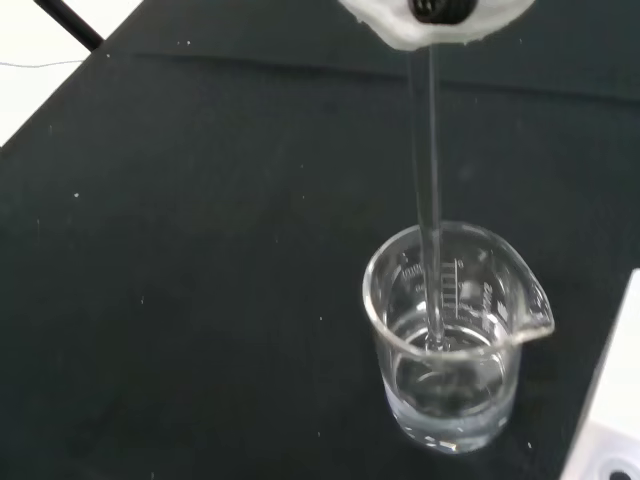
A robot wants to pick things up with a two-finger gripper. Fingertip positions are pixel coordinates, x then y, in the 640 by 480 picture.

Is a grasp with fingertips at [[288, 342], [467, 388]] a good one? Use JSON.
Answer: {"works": false, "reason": "finger_hits_object"}

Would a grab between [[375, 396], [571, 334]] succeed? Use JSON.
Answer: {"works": true}

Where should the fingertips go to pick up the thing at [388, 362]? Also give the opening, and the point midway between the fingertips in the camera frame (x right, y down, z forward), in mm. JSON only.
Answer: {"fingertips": [[352, 319], [562, 321]], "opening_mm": 90, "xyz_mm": [58, 35, 270]}

